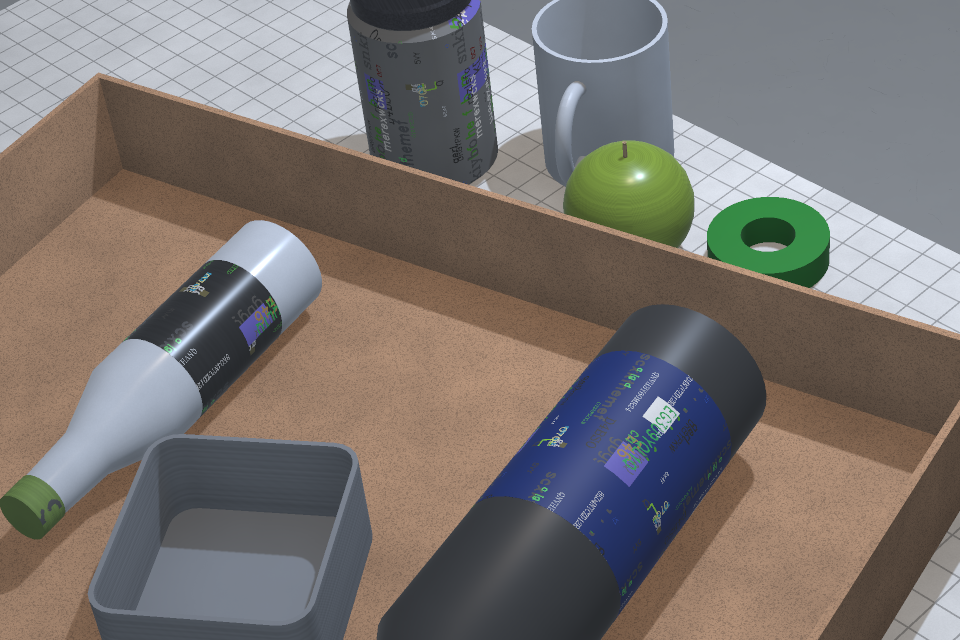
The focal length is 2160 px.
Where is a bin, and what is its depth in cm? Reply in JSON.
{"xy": [235, 542], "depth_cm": 113.8}
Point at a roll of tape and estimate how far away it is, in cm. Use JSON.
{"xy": [775, 228], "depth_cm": 128.2}
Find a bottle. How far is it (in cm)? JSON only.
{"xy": [171, 368], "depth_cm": 117.3}
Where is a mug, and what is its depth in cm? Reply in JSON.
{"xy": [604, 87], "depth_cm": 128.7}
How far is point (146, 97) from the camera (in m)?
1.347
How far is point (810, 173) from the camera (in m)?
2.701
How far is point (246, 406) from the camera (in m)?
1.222
